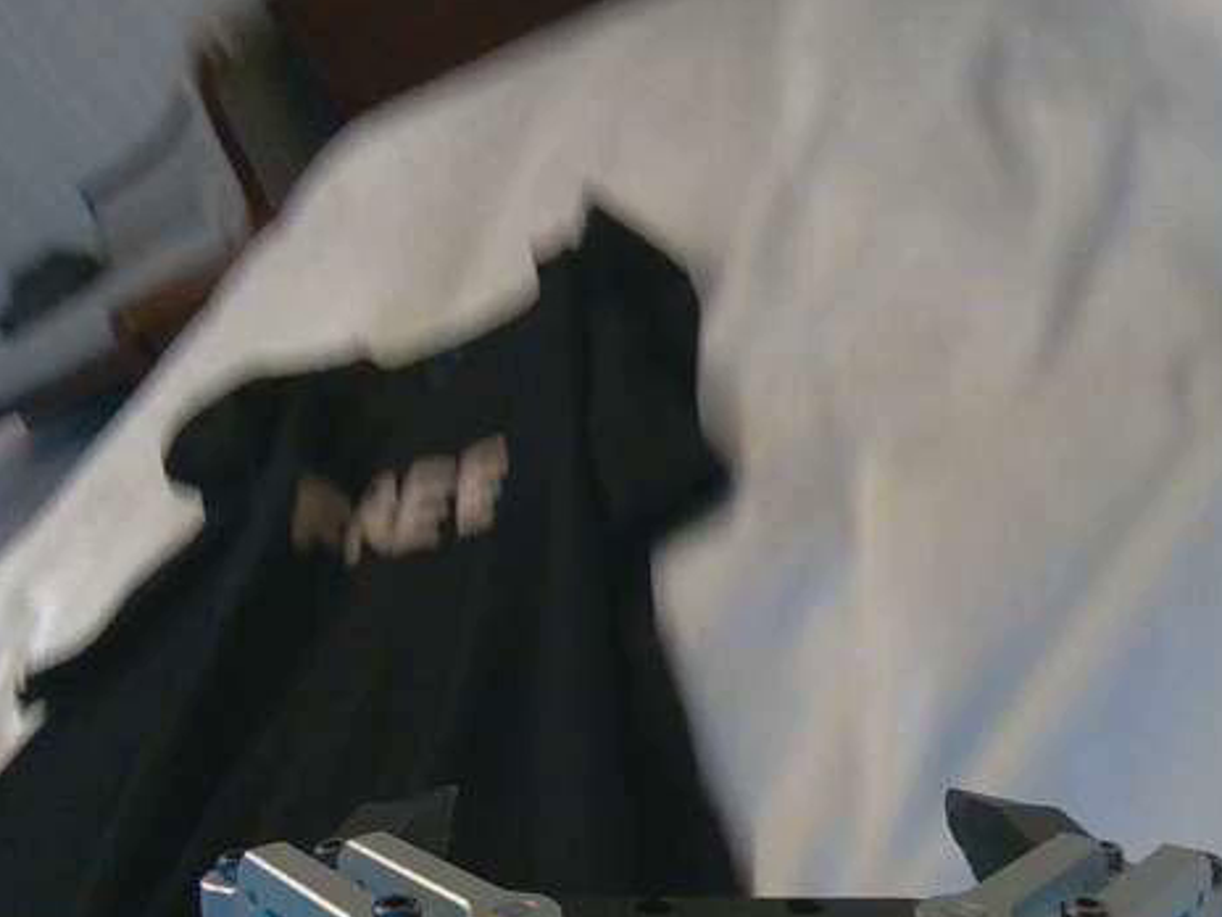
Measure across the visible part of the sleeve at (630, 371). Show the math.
Actual span ≈ 5.5 cm
Endpoints: (592, 378), (695, 360)
Apparent span = √((695 - 592)² + (378 - 360)²) = 105 px
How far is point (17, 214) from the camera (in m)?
3.704
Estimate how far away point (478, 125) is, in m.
1.172
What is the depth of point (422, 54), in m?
2.852
